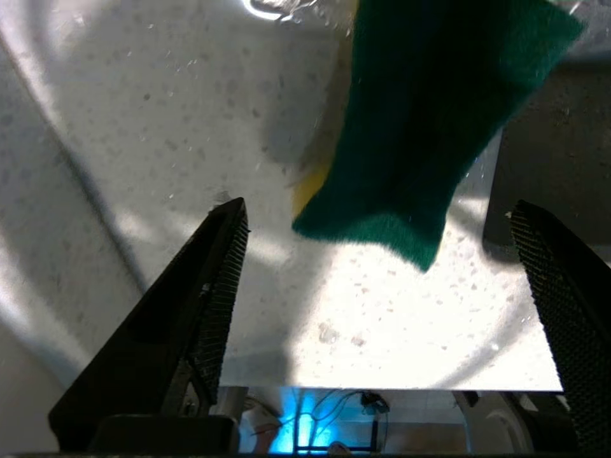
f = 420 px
Camera-to-green-and-yellow sponge at column 428, row 127 range (inches)? Roughly is fine. Don't use digits.
Answer: Five inches
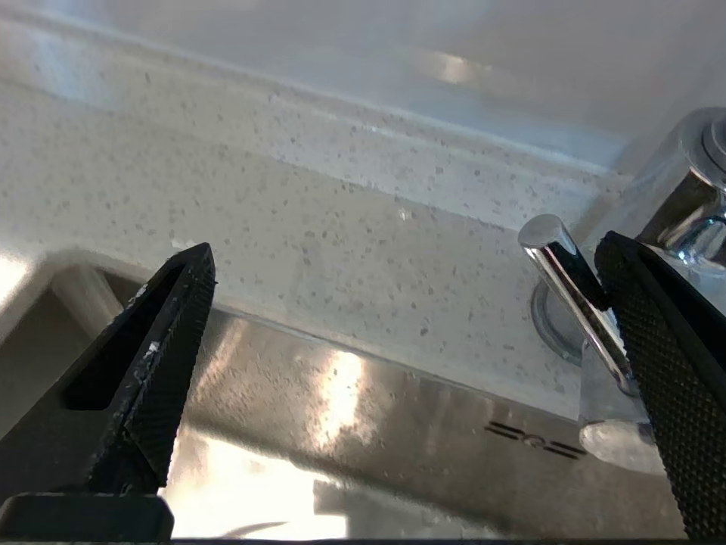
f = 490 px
Camera-to-point column 355, row 382 range (inches)? Roughly is fine. Don't use digits.
Answer: Nine inches
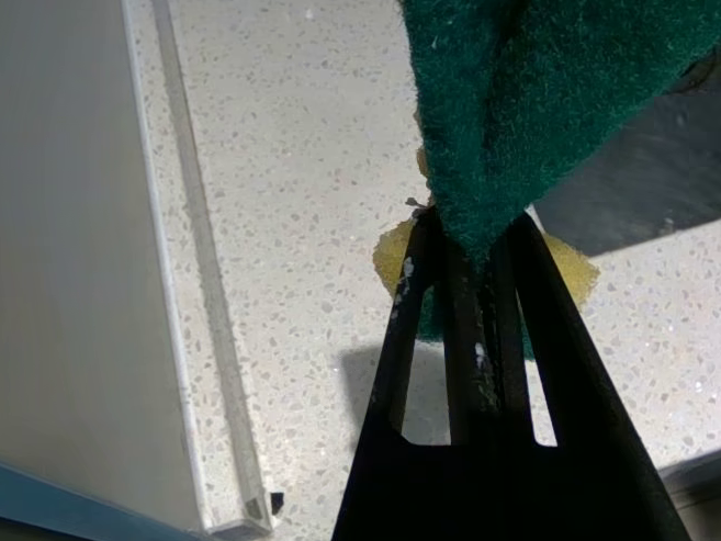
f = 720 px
Camera-to-point column 294, row 47 range (inches)? Roughly is fine. Don't use digits.
Answer: Fifteen inches
